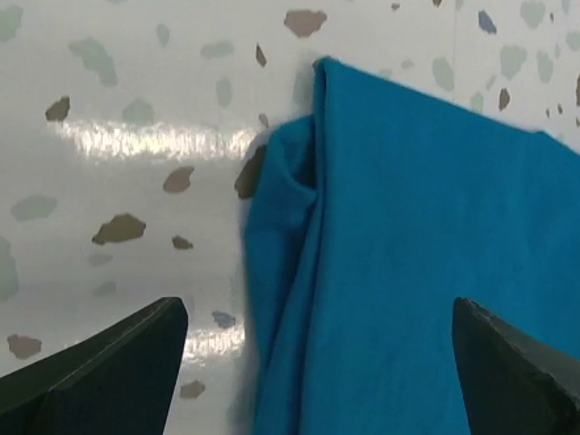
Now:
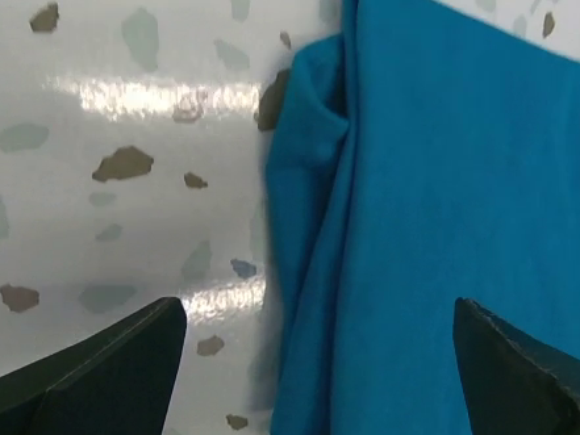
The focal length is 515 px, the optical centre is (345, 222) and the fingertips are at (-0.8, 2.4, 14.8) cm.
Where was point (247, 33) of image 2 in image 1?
[231, 116]
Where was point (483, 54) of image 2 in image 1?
[441, 128]
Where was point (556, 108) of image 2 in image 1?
[511, 173]
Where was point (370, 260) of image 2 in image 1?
[336, 312]
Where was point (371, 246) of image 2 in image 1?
[337, 300]
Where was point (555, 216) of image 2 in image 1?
[513, 270]
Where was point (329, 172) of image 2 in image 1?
[300, 234]
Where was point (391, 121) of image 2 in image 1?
[355, 189]
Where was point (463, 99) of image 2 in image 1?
[422, 168]
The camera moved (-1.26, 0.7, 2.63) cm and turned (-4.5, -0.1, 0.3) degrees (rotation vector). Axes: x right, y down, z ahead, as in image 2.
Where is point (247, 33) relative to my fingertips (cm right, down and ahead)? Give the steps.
In image 1: (231, 116)
Lens distortion: small
Corrected for the turn = (231, 116) rotated by (4.5, 0.1, -0.3) degrees = (229, 74)
Parallax in y = 74 - 33 = 41 px
Pixels from centre = 74 - 222 = -148 px
Depth = (focal length * move down - pixels from centre * move ahead) / parallax = (515 * 0.7 - (-148) * 2.63) / 41 = (360.5 - (-389.24)) / 41 = 749.74 / 41 = 18.3 cm
Right of the camera = (x - centre x) * depth / focal length = (247 - 345) * 18.3 / 515 = -3.5 cm
Down from the camera = (y - centre y) * depth / focal length = (33 - 222) * 18.3 / 515 = -6.7 cm
From the fingertips = (right, down, depth) - fingertips = (-3.5, -6.7, 18.3) - (-0.8, 2.4, 14.8) = (-2.7, -9.1, 3.5) cm
Would the fingertips close on that exact spot? no
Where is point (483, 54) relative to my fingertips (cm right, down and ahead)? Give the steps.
In image 1: (441, 128)
Lens distortion: small
Corrected for the turn = (441, 128) rotated by (4.5, 0.1, -0.3) degrees = (443, 85)
Parallax in x = 443 - 483 = -40 px
Pixels from centre = 443 - 345 = 98 px
Depth = (focal length * move right - pixels from centre * move ahead) / parallax = (515 * (-1.26) - 98 * 2.63) / (-40) = (-648.9 - 257.74) / (-40) = -906.64 / (-40) = 22.7 cm
Right of the camera = (x - centre x) * depth / focal length = (483 - 345) * 22.7 / 515 = 6.1 cm
Down from the camera = (y - centre y) * depth / focal length = (54 - 222) * 22.7 / 515 = -7.4 cm
From the fingertips = (right, down, depth) - fingertips = (6.1, -7.4, 22.7) - (-0.8, 2.4, 14.8) = (6.9, -9.8, 7.9) cm
Would the fingertips close on that exact spot? no
